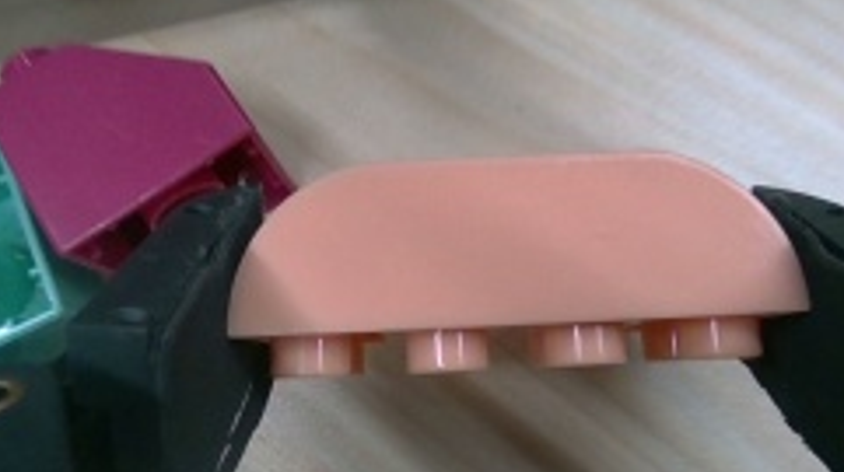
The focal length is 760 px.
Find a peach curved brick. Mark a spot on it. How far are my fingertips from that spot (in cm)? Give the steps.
Where the fingertips would meet: pixel (499, 229), depth ≈ 11.2 cm
Peach curved brick: pixel (429, 249), depth ≈ 7.3 cm
Forward = object depth − fingertip depth = 7.3 − 11.2 = -3.9 cm
Right of the fingertips ≈ -1.0 cm
Down from the fingertips ≈ 0.0 cm
Straight-line distance = √(forward² + right² + down²) = √((-3.9)² + (-1.0)² + 0.0²) = 4.0 cm
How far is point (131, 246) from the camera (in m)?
0.106
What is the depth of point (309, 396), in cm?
12.7
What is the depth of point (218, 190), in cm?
10.5
